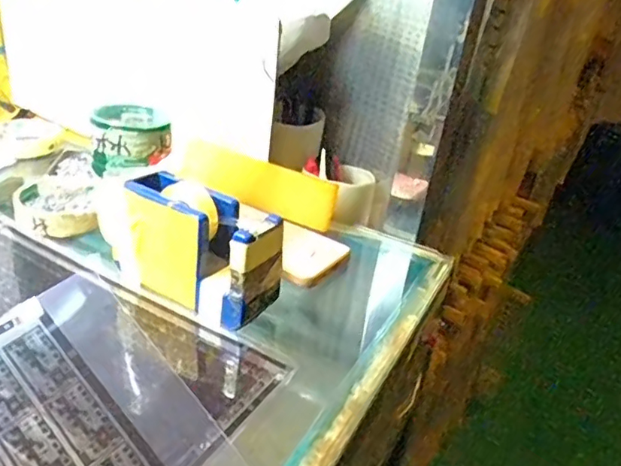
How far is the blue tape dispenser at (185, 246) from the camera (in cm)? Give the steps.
Opposite edges: (125, 183), (277, 298)
Real size ~ 14.4 cm
Apparent size = sqrt((277 - 125)**2 + (298 - 183)**2) = 191 px
Focal length ~ 550 px
Distance from the camera = focal length * real size / apparent size = 550 * 14.4 / 191 = 41.5 cm
